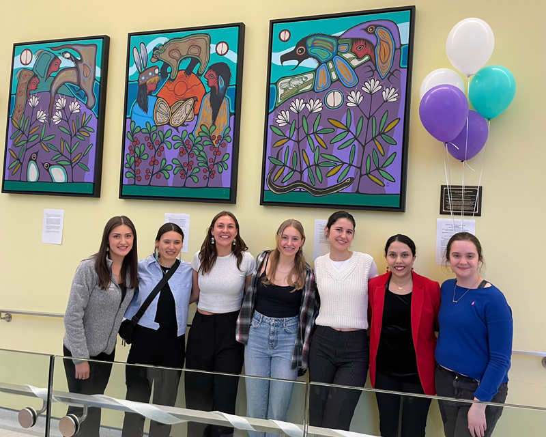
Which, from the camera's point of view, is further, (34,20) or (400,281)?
(34,20)

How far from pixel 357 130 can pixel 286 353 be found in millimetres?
1446

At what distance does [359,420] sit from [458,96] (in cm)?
167

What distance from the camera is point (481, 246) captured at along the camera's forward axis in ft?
8.64

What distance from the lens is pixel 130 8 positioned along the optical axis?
11.1 ft

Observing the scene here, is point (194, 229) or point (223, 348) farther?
point (194, 229)

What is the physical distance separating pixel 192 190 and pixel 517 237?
2.08 m

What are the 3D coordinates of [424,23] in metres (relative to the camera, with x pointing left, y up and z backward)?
(-0.94, 1.21, -2.81)

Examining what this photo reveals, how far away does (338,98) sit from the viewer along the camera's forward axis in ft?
9.62

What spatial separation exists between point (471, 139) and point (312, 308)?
1317 millimetres

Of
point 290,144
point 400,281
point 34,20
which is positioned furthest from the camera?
point 34,20

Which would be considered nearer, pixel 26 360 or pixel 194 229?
pixel 26 360

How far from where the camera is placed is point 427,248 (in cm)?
278

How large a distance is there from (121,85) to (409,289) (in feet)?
8.25

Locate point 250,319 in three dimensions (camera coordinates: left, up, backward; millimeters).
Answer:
(133, -606, -2709)

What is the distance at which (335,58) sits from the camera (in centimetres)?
295

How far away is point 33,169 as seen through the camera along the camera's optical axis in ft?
11.5

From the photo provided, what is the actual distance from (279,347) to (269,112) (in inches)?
59.9

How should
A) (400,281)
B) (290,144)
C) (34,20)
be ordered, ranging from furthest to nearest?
(34,20)
(290,144)
(400,281)

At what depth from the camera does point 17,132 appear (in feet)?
11.7

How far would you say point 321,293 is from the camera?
2.63m

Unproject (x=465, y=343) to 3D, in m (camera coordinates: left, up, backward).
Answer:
(-0.97, -0.62, -2.27)

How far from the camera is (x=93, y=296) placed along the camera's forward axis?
2508 mm
